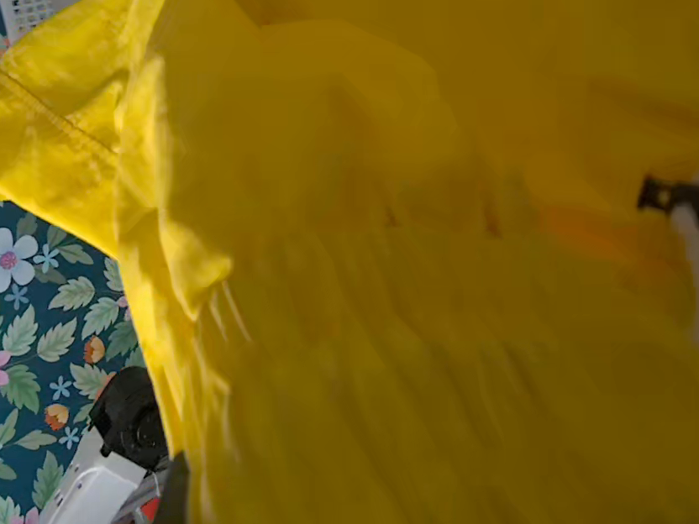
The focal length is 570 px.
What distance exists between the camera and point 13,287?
764 mm

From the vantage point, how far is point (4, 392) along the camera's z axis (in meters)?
0.78

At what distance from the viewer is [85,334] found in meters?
0.85

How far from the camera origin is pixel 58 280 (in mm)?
806

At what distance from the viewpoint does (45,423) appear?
0.83 m

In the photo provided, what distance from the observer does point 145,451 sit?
543mm
